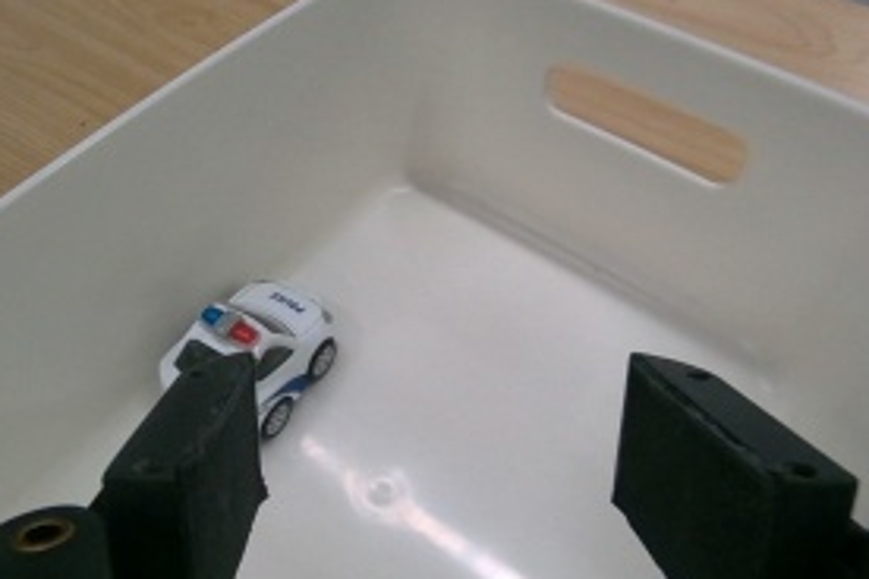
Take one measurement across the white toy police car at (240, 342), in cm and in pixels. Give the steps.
Physical size ≈ 4.4 cm
Edges: (202, 313), (304, 392)
Size in the image = √((304 − 202)² + (392 − 313)²) = 129 px
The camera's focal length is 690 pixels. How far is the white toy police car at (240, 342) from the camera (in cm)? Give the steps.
Distance = focal length × physical size ÷ size in the image = 690 × 4.4 ÷ 129 = 23.5 cm
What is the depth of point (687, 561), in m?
0.084
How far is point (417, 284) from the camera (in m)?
0.270
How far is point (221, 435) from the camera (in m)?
0.081
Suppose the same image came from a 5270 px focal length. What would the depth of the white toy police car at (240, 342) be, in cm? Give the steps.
Distance = focal length × physical size ÷ size in the image = 5270 × 4.4 ÷ 129 = 179.8 cm
